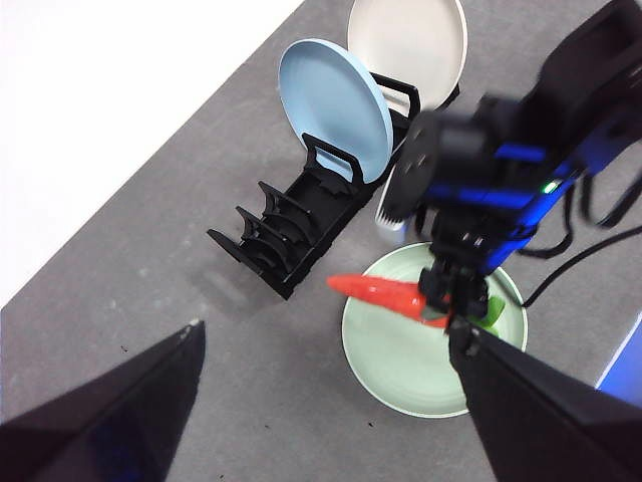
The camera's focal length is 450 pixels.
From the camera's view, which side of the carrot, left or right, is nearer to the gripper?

Left

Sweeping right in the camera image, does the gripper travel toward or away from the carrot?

Toward

